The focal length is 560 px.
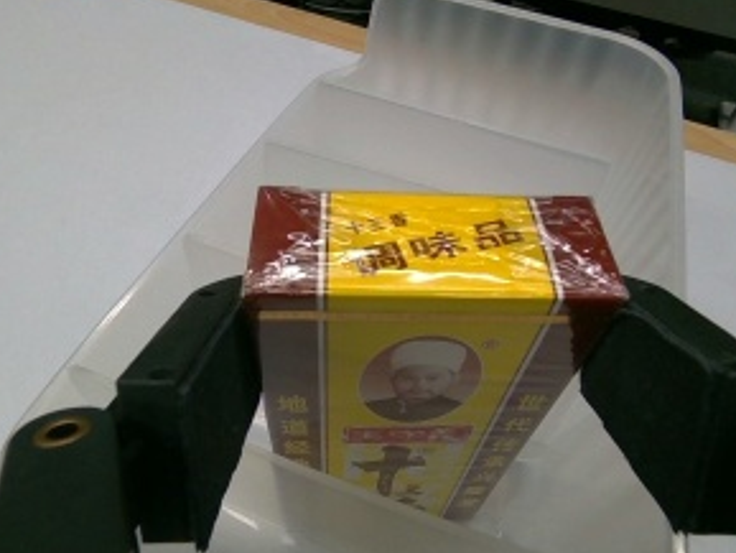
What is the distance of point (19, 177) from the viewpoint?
27.2 cm

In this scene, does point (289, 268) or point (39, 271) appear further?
point (39, 271)

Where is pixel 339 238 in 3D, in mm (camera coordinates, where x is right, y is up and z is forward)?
(-4, 5, 77)

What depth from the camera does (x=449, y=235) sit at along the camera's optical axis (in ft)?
0.257

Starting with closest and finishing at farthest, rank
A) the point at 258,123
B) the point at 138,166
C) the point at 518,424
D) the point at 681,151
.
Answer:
the point at 518,424 < the point at 681,151 < the point at 138,166 < the point at 258,123

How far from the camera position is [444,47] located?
9.54 inches

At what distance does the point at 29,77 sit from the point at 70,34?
5.2 centimetres

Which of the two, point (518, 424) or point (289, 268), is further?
point (518, 424)

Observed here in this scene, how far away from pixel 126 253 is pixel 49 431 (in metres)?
0.199

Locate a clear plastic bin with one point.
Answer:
(551, 93)

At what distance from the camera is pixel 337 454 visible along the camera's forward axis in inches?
4.51

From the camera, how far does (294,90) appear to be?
0.341 meters

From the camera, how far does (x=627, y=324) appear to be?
77mm

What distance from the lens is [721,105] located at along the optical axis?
5.363 feet

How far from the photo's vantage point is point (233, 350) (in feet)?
0.252

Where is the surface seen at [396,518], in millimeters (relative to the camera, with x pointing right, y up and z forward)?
(5, -47, 107)

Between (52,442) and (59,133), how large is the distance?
0.926 ft

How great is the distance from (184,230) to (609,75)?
179 mm
